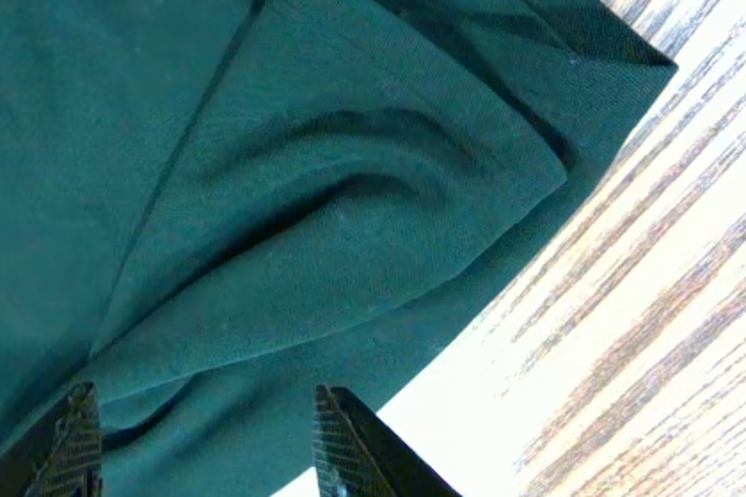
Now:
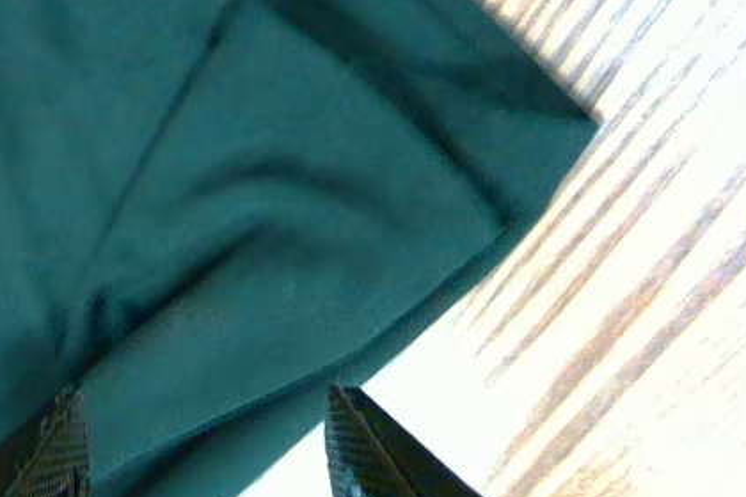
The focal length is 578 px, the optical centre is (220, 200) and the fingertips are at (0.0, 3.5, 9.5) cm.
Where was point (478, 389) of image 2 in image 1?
[515, 373]
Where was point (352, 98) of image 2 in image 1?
[405, 49]
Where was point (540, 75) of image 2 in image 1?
[612, 25]
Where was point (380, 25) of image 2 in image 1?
out of view
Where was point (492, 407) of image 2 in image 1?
[530, 390]
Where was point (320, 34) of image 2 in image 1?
out of view
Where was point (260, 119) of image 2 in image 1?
[309, 76]
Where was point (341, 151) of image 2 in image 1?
[397, 102]
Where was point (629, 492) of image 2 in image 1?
[671, 480]
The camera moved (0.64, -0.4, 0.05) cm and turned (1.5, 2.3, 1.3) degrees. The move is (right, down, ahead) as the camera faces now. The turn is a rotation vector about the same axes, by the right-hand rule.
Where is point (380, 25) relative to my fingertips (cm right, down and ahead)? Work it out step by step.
Same point in image 1: out of view, so can't triangulate
Depth by eye ≈ 19.6 cm
Right of the camera = (x - centre x) * depth / focal length = (380 - 220) * 19.6 / 578 = 5.4 cm
Down from the camera = (y - centre y) * depth / focal length = (25 - 200) * 19.6 / 578 = -5.9 cm
From the fingertips = (right, down, depth) - fingertips = (5.4, -5.9, 19.6) - (0.0, 3.5, 9.5) = (5.4, -9.4, 10.1) cm
If I closed now, would that point be between the fingertips? no
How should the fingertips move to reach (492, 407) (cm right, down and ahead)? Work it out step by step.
Same point in image 1: (530, 390)
Lens distortion: small
With the camera's turn undone = (530, 390) rotated by (-1.5, -2.3, -1.3) degrees = (508, 396)
Disparity in x = 508 - 492 = 16 px
Pixels from centre = 508 - 220 = 288 px
Depth = (focal length * move right - pixels from centre * move ahead) / disparity = (578 * 0.64 - 288 * 0.05) / 16 = (369.92 - 14.4) / 16 = 355.52 / 16 = 22.2 cm
Right of the camera ≈ 10.6 cm
Down from the camera ≈ 8.0 cm
From the fingertips = (right, down, depth) - fingertips = (10.6, 8.0, 22.2) - (0.0, 3.5, 9.5) = (10.6, 4.5, 12.7) cm
If I closed now, would that point be between the fingertips? no
